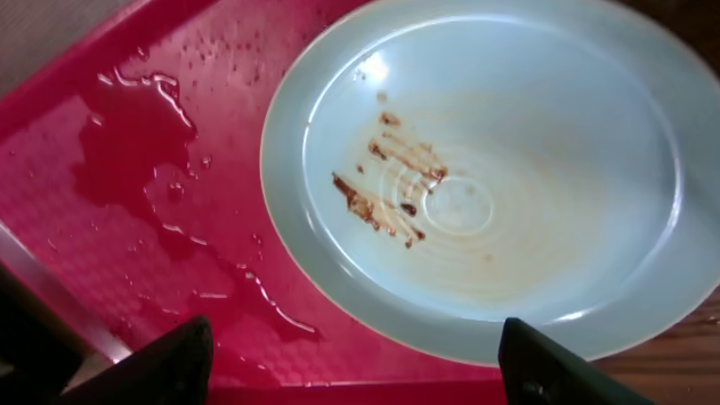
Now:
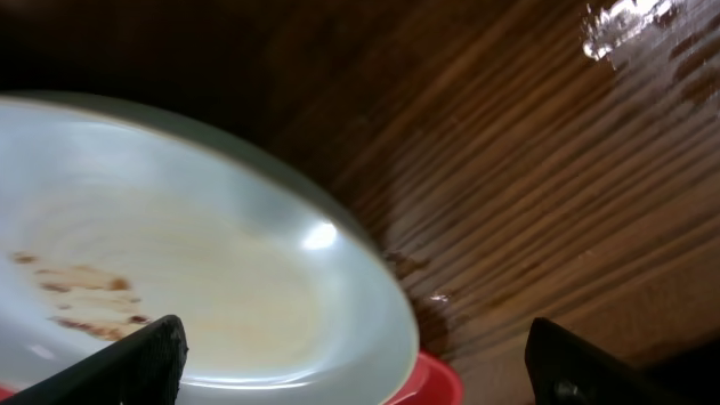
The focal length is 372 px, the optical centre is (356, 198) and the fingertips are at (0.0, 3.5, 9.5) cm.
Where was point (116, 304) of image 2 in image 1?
[411, 187]
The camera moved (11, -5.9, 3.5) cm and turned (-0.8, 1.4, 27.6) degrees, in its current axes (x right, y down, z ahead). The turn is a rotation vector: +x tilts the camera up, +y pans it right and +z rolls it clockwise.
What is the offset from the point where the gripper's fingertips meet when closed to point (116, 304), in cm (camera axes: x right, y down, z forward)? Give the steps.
Match in image 1: (411, 187)
Lens distortion: small
Corrected for the turn = (411, 187) rotated by (0.8, -1.4, -27.6) degrees = (390, 160)
Shift in x = 390 − 116 = 274 px
Pixels from centre = 390 − 356 = 34 px
Depth = (focal length × move right − pixels from centre × move ahead) / shift = (372 × 11 − 34 × 3.5) / 274 = (4092 − 119) / 274 = 3973 / 274 = 14.5 cm
Right of the camera = (x − centre x) × depth / focal length = (116 − 356) × 14.5 / 372 = -9.4 cm
Down from the camera = (y − centre y) × depth / focal length = (304 − 198) × 14.5 / 372 = 4.1 cm
Offset = (right, down, depth) − fingertips = (-9.4, 4.1, 14.5) − (0.0, 3.5, 9.5) = (-9.4, 0.6, 5.0) cm
Between the fingers? no
